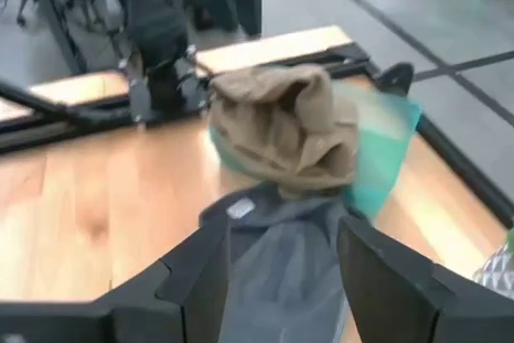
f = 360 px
(1) How far is it from the fingertips to the tan hat at (281, 122)? Measure in cm. Digits only.
Solution: 34.3
